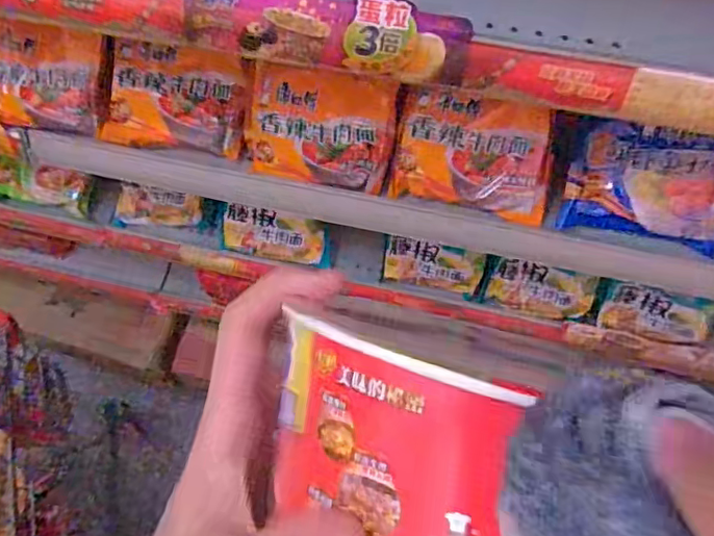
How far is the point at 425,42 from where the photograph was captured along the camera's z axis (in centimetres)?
38.5

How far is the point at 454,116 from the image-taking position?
1.828 ft

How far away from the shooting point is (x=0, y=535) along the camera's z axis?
0.718 metres

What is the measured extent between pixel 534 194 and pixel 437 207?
18.7cm

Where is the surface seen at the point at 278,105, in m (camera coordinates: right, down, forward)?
(-0.076, -0.157, 0.561)

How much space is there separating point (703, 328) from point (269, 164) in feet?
1.892

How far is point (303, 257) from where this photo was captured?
0.825m

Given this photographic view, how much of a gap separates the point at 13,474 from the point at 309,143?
57.2 centimetres

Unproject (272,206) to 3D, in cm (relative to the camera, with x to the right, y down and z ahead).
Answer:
(-11.6, -8.5, 80.3)

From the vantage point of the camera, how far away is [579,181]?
58.8 cm

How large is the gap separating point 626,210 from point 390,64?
0.317 meters

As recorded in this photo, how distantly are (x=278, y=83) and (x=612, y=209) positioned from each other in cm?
34.8

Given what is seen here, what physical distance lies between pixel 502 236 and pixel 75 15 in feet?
1.816

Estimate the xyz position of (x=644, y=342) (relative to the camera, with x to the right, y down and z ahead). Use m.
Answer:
(0.372, 0.094, 0.808)

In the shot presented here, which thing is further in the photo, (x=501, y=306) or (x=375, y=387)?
(x=501, y=306)

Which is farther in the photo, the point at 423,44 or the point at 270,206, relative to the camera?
the point at 270,206

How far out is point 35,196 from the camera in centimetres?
83.5

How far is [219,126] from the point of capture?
1.990 feet

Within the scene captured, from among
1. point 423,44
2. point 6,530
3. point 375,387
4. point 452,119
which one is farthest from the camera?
point 6,530

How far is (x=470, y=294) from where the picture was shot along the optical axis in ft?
2.675

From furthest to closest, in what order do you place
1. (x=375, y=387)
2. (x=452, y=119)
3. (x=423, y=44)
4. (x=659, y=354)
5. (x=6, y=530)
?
(x=659, y=354) → (x=6, y=530) → (x=452, y=119) → (x=423, y=44) → (x=375, y=387)

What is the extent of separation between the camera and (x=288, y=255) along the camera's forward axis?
822 mm
